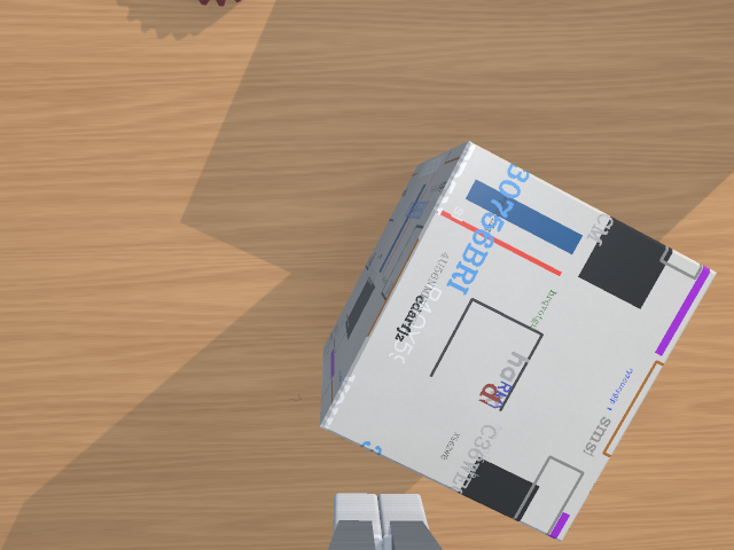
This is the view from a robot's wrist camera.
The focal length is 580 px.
> Would lining up on the box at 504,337 mean heading right?
[a] No
[b] Yes
b
> Would lining up on pixel 315,405 mean heading right?
[a] No
[b] Yes
a
> Would lining up on pixel 233,156 mean heading right?
[a] Yes
[b] No
b
> Need depth of the box from the camera.
[a] 11.5 in
[b] 5.5 in
b
